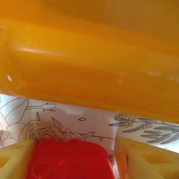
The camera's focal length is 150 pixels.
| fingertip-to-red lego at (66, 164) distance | 1.8 cm |
